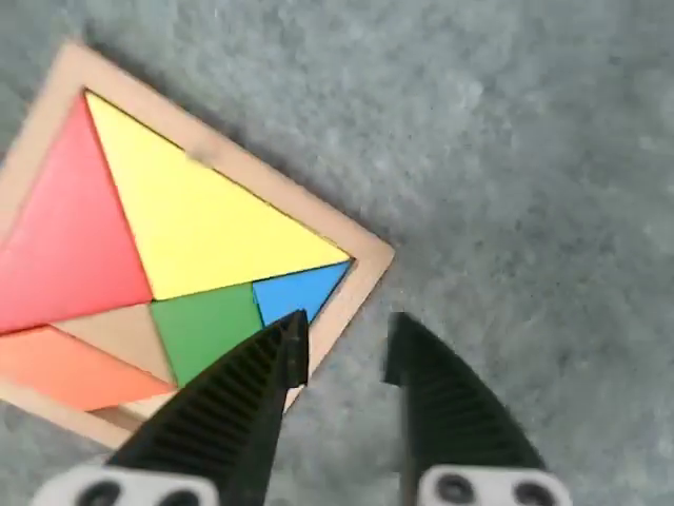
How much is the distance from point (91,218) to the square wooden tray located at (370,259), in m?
~0.095 meters
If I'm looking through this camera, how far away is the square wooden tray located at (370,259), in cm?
~17.1 centimeters
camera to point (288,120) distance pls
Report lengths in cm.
~16.4 centimeters
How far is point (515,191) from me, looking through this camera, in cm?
~17.8 centimeters
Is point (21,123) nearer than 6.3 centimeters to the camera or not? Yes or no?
No
